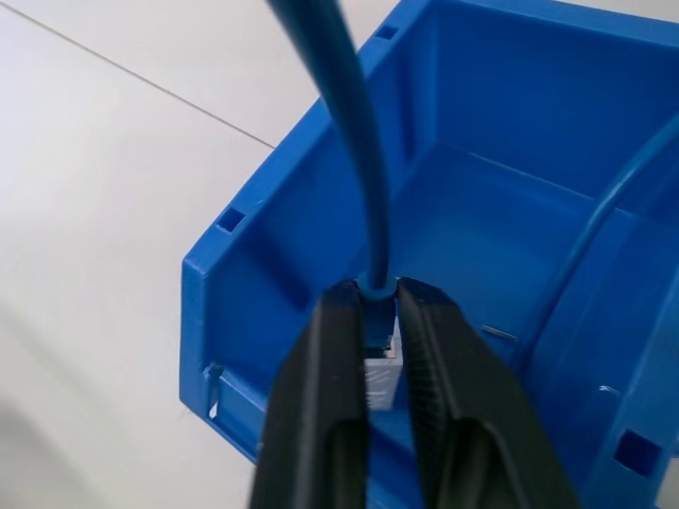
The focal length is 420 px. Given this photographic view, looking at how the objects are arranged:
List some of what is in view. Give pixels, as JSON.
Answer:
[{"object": "white coupler", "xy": [380, 371]}, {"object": "blue cable", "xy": [340, 85]}]

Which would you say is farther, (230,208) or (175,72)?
(175,72)

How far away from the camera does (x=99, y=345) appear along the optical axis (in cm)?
21.3

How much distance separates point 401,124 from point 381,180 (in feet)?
0.406

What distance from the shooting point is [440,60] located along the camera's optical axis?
0.174 meters

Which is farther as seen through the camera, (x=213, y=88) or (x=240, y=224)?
(x=213, y=88)

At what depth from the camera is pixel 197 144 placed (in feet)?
0.859

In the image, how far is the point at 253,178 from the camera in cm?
13.6

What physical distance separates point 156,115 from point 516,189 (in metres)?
0.232

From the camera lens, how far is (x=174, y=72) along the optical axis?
0.294 meters

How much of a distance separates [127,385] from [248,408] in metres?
0.101

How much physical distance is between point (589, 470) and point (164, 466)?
0.163 m

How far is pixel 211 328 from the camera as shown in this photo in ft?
0.433

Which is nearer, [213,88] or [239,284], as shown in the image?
[239,284]

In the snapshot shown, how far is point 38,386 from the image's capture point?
20.9cm

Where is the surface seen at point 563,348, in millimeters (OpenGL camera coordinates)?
(87, -36, -159)

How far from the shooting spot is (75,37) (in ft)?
1.112

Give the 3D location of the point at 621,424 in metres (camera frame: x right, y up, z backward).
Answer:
(0.066, -0.039, -0.096)
